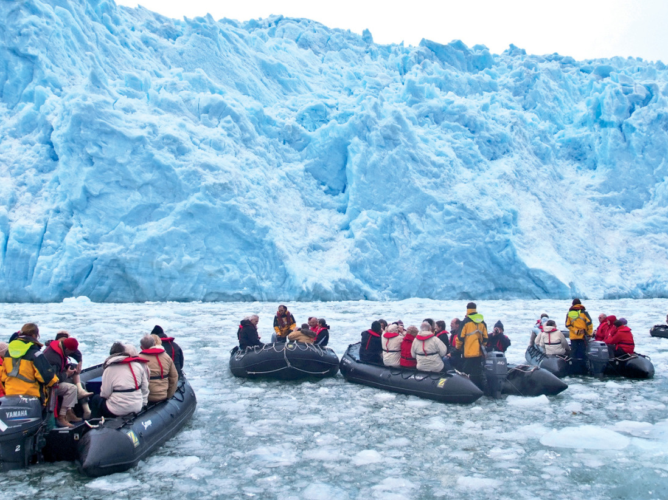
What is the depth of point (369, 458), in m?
4.551
